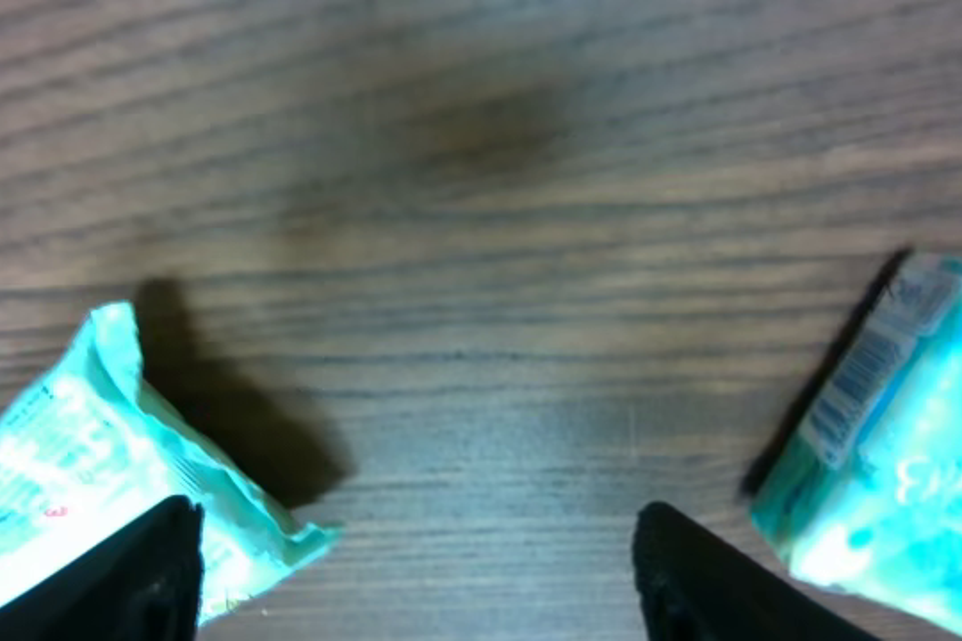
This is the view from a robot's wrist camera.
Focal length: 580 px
To grasp the crinkled green-and-white packet seen at (88, 451), the jaws have to slide left.
The forward offset of the snack bag seen at (884, 495) from the gripper's fingertips along the approach axis is 0.9 inches.
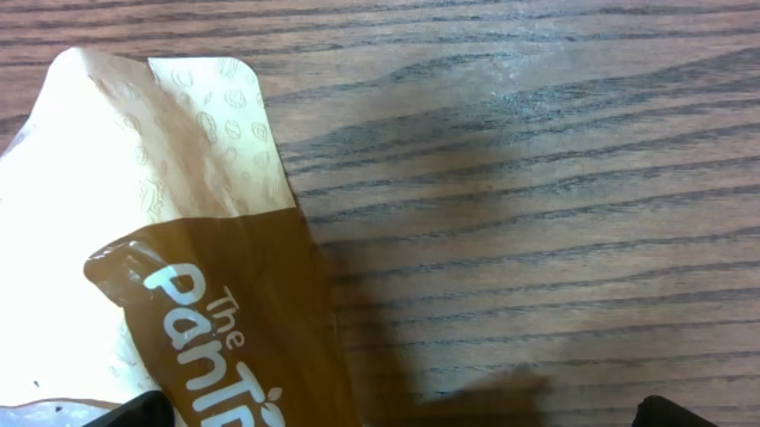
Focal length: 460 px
To grasp the packet seen at (149, 290), the jaws have to slide left.
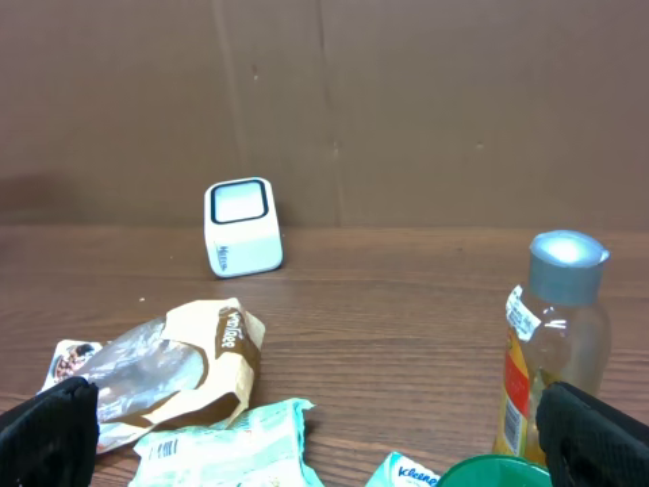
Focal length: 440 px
To grasp the brown packet, the jaws have to slide left.
